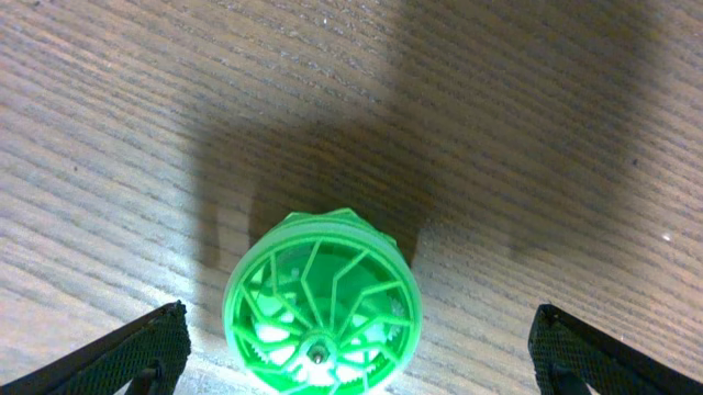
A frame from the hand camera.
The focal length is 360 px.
Query: Tell me how far into the scene the green toy at pixel (322, 317) sits, measured from the camera. Report lengths in cm. Tell me briefly.
Result: In camera coordinates, the green toy at pixel (322, 317) has a depth of 8.8 centimeters.
Query: What distance is the point at (330, 151) from the camera at (cm)? Tell me briefly.
Result: The point at (330, 151) is at a depth of 10.7 centimeters.
Query: Say the depth of the point at (410, 309). Report lengths in cm. Tell me briefly.
Result: In this image, the depth of the point at (410, 309) is roughly 9.2 centimeters.
Query: How far away from the viewer does the point at (558, 239) sit (cm)? Tell me briefly.
Result: Seen from the camera, the point at (558, 239) lies at a depth of 11.5 centimeters.
Query: Guess how far the point at (322, 78) is from the lens. Report lengths in cm. Tell me briefly.
Result: The distance from the camera to the point at (322, 78) is 10.3 centimeters.
Query: Estimate the camera's range to the point at (175, 187). Report lengths in cm. Tell me briefly.
Result: The range from the camera to the point at (175, 187) is 10.8 centimeters.
